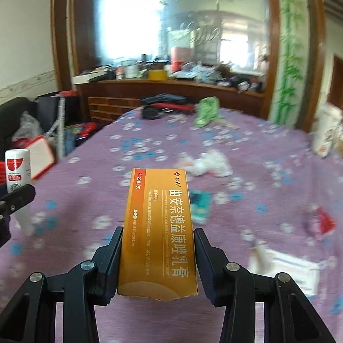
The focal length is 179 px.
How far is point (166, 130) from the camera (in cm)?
49.1
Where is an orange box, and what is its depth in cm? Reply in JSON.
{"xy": [159, 235], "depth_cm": 10.8}
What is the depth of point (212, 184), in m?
0.314
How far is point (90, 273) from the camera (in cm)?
7.0
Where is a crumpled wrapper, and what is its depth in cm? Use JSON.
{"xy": [209, 162], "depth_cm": 30.8}
